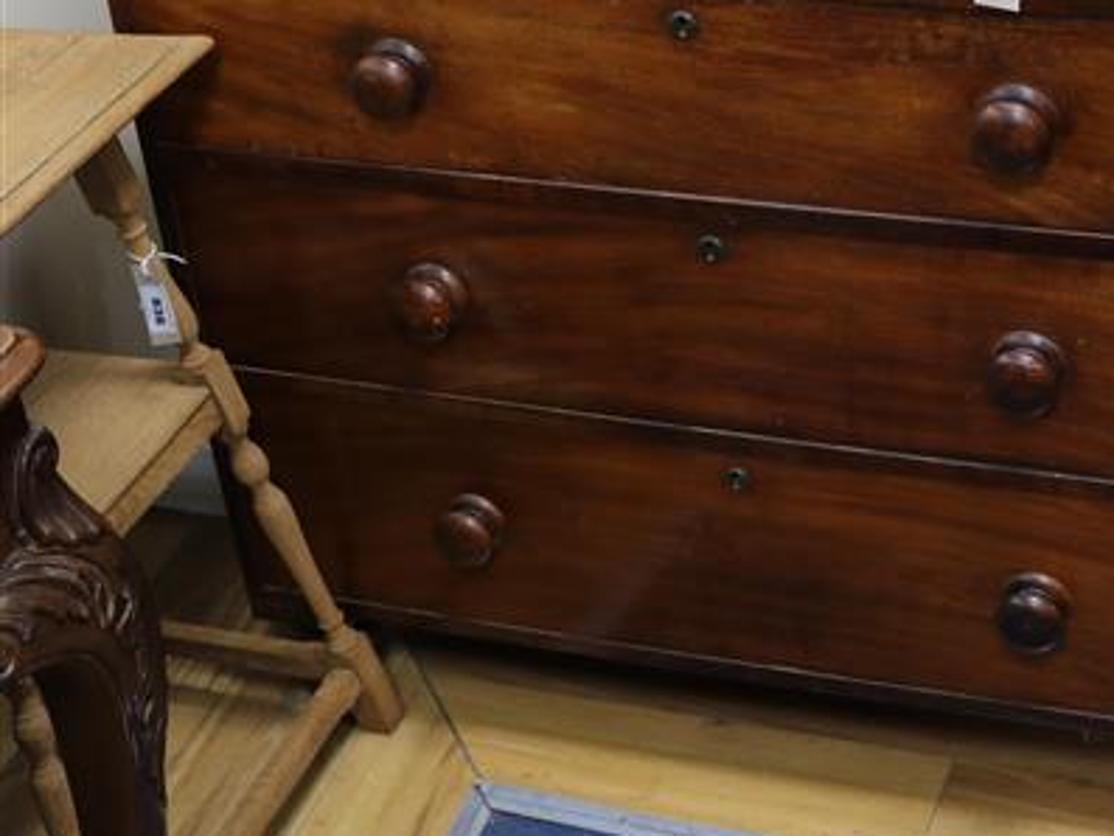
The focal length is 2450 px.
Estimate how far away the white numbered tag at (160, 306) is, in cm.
205.1
